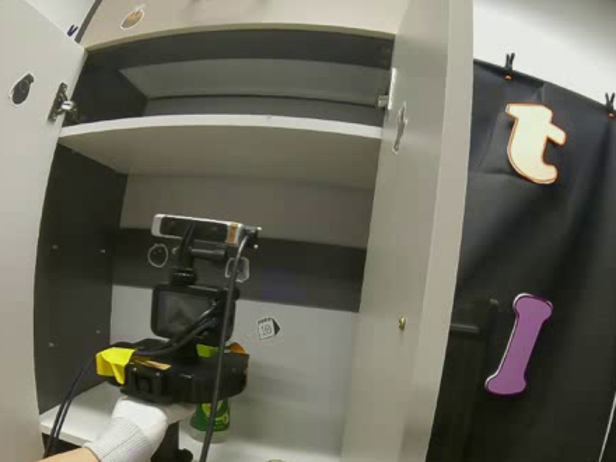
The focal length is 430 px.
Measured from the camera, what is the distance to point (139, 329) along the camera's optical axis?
2.290 feet

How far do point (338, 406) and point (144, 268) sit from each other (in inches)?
17.23

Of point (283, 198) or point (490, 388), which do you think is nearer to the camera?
point (283, 198)

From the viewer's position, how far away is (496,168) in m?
1.093

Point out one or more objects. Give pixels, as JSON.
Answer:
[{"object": "bottle", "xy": [214, 415]}]

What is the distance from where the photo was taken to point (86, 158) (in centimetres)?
60.9

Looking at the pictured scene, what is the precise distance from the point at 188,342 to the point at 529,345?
984 mm

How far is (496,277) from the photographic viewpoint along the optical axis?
104.0 centimetres

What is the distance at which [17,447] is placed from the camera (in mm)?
391

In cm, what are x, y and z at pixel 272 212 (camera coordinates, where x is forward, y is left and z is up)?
(71.5, 6.0, 3.8)

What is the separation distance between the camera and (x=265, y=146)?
52.6cm

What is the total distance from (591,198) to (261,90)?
1.014m

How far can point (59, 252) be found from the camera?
0.560m

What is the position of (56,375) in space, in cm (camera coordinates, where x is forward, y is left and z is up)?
(52.6, 39.5, -21.1)

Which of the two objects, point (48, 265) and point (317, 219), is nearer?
point (48, 265)

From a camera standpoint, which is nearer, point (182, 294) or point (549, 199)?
point (182, 294)

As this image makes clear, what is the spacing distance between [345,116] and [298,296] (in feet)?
1.211

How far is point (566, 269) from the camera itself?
41.63 inches
